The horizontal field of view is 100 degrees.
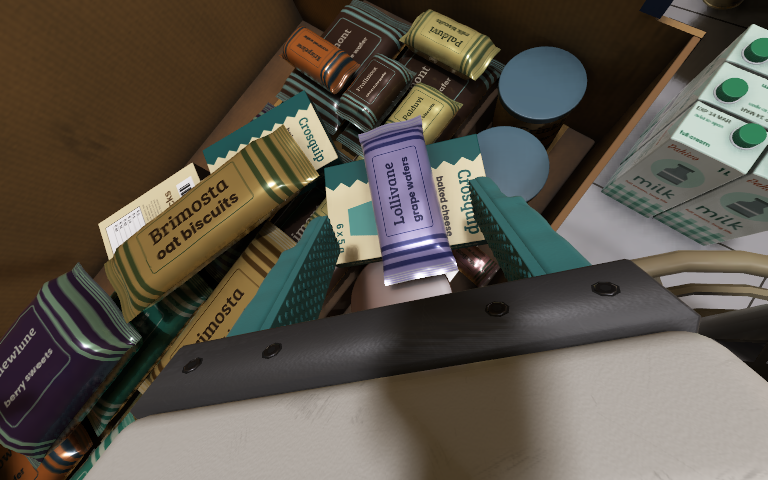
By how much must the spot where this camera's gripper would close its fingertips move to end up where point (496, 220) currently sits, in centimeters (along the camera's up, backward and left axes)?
(-0.6, 6.0, -3.4)

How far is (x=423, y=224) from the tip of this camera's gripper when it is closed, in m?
0.042

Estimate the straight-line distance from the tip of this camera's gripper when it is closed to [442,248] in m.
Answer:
0.049

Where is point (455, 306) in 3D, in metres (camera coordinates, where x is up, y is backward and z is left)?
(-0.014, -0.071, -0.015)

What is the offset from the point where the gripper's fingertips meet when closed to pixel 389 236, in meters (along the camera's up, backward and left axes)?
(-0.011, -0.042, 0.006)

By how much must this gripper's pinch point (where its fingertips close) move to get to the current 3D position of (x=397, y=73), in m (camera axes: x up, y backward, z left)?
(0.139, -0.112, -0.003)

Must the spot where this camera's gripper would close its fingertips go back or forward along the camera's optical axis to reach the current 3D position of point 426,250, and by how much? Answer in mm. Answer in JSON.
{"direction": "forward", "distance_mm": 34}

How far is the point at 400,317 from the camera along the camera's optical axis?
0.072m

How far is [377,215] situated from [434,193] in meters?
0.043

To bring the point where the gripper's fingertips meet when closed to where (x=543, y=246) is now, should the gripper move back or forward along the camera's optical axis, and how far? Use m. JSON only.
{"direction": "back", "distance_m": 0.086}

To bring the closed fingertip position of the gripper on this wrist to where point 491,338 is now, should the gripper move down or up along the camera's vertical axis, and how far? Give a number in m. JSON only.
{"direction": "down", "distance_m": 0.031}

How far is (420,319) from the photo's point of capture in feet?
0.229

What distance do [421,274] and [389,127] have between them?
0.119 metres

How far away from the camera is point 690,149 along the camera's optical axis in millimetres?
407

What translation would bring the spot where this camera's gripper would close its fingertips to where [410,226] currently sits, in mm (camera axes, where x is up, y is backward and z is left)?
(-4, -39, -9)

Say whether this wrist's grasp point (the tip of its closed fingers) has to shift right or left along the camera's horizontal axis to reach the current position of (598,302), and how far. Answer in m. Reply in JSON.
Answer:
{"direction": "right", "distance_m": 0.030}

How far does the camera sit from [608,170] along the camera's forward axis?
0.609m

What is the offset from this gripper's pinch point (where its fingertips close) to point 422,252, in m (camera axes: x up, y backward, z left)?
(-0.021, -0.035, -0.016)

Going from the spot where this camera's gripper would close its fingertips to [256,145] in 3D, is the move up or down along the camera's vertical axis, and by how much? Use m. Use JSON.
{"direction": "up", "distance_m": 0.068}

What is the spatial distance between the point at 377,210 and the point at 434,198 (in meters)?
0.041
